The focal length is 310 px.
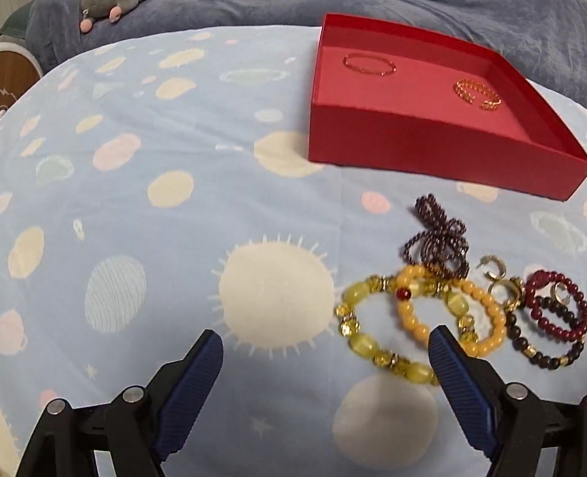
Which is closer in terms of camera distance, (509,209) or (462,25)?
(509,209)

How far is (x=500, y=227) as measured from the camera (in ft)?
0.59

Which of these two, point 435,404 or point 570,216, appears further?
point 570,216

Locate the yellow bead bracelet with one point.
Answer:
(373, 346)

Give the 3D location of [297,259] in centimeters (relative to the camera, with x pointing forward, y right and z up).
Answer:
(16.7, 0.2, -1.1)

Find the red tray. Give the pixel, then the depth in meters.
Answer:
(447, 157), 0.186 meters

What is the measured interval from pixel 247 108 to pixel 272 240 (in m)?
0.14

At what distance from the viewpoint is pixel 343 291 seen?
156 mm

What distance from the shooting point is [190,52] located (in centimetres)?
33.8

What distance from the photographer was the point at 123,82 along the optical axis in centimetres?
29.9

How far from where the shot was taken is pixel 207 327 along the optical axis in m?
0.14

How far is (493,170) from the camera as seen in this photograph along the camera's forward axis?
187 millimetres

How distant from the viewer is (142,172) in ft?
0.68

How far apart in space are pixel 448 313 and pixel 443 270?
0.080 feet

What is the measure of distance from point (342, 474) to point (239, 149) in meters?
0.21

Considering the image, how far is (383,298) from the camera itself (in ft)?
0.51

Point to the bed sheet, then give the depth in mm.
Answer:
(174, 272), 162 mm

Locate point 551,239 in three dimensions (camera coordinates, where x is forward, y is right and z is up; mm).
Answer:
(175, 199, 1)

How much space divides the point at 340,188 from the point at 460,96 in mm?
221

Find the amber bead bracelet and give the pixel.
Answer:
(452, 316)

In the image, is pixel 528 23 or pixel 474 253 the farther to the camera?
pixel 528 23
